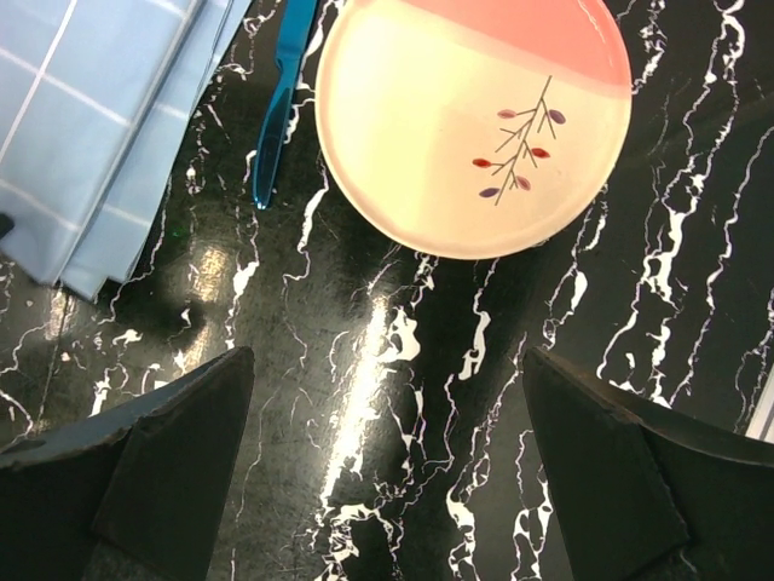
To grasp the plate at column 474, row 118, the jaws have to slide right.
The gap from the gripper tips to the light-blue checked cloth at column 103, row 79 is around 31.6 centimeters.
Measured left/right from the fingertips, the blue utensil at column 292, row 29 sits 6.6 centimeters to the left.
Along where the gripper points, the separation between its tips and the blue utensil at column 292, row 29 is 27.1 centimeters.
